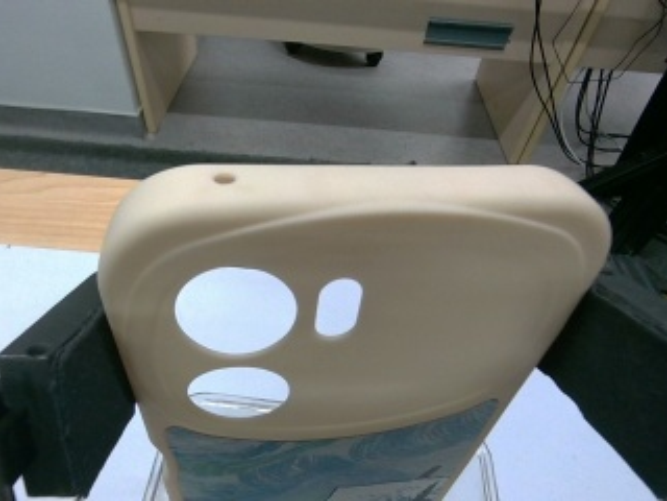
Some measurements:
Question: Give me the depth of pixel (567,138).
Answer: 1495 mm.

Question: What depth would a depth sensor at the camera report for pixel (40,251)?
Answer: 269 mm.

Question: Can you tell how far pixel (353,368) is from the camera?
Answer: 79 mm.

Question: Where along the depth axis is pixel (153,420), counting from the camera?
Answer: 81 mm.

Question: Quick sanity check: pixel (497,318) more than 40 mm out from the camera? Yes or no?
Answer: Yes.

